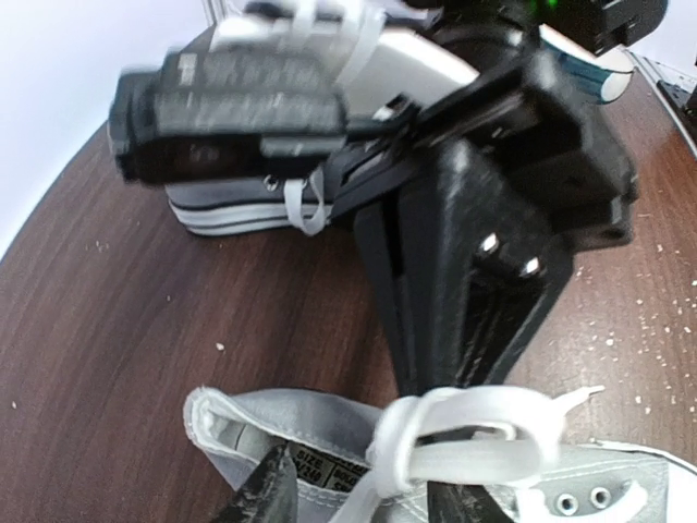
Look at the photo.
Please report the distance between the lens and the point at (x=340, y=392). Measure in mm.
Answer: 181 millimetres
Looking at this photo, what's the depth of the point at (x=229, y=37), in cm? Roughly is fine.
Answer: 7 centimetres
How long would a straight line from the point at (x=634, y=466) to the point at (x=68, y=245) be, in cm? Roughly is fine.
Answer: 41 centimetres
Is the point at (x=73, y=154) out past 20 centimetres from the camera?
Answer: yes
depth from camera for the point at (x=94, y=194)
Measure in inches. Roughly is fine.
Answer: 11 inches
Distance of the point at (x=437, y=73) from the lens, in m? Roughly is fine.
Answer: 0.09 metres
